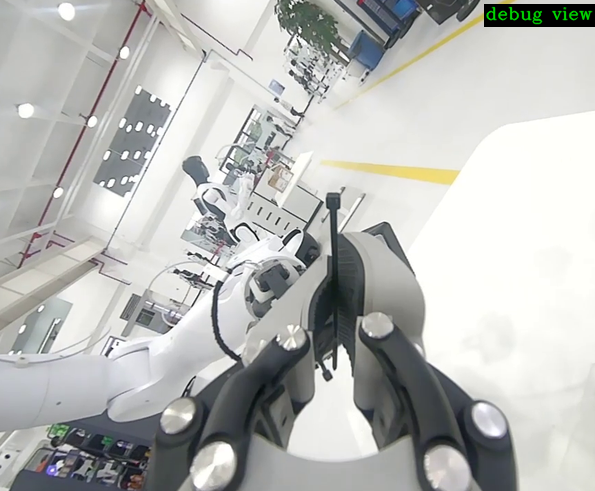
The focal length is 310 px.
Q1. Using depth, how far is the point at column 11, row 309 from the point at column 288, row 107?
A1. My estimate is 5.98 meters.

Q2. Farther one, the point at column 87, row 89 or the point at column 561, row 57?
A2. Probably the point at column 87, row 89.

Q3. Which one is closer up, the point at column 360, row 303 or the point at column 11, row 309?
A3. The point at column 360, row 303 is closer to the camera.

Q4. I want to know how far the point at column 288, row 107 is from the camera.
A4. 6.30 meters, roughly.

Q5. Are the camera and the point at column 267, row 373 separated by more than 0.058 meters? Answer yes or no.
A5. yes

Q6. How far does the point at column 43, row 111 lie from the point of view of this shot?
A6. Maybe 5.44 meters.

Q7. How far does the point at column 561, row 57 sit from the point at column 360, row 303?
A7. Somewhere around 2.10 meters.

